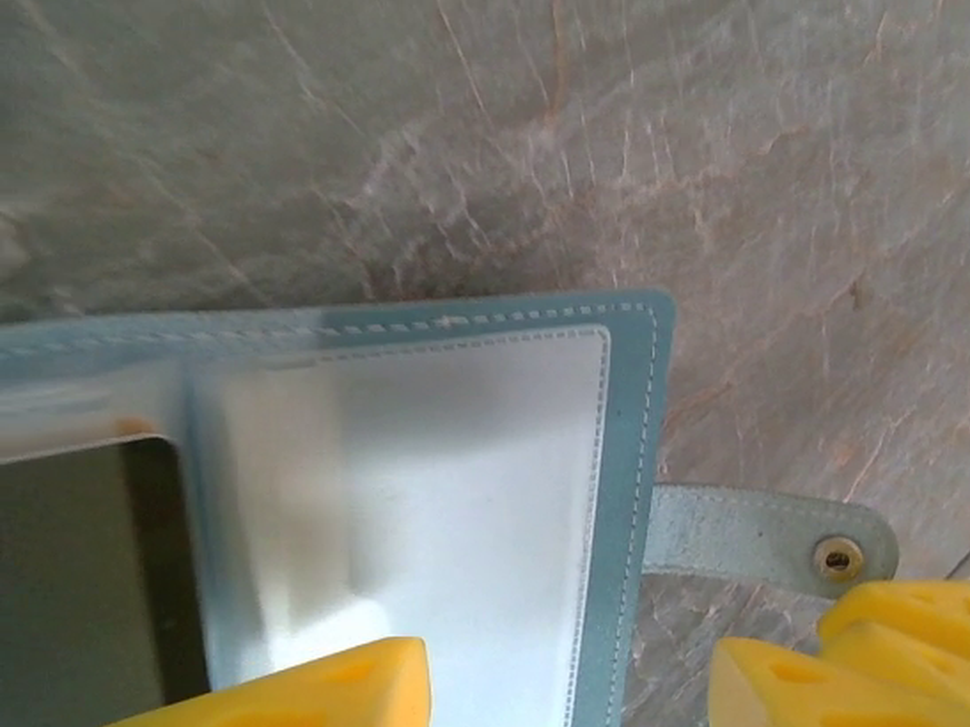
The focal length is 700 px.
(1) What's the lateral misalignment of the snap relative to the jaws, in meters? Answer in JSON. Count right as positive.
Solution: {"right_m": 0.055}
(2) The snap: how far in front of the fingers, along the direction the hand points, in meters? Answer in JSON.
Solution: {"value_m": 0.046}
